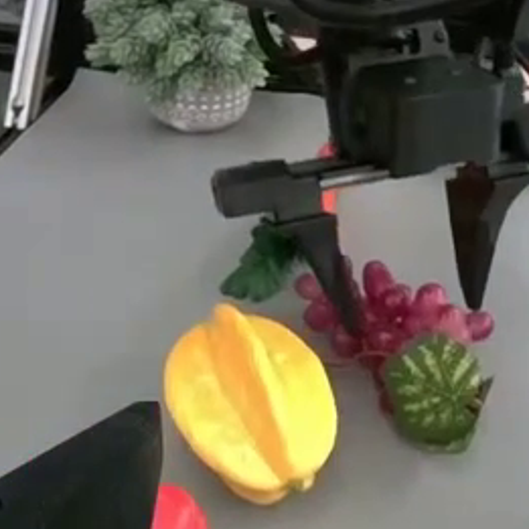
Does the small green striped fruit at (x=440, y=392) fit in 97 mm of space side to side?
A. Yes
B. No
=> A
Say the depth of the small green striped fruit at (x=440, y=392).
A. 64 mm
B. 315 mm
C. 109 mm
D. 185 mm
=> B
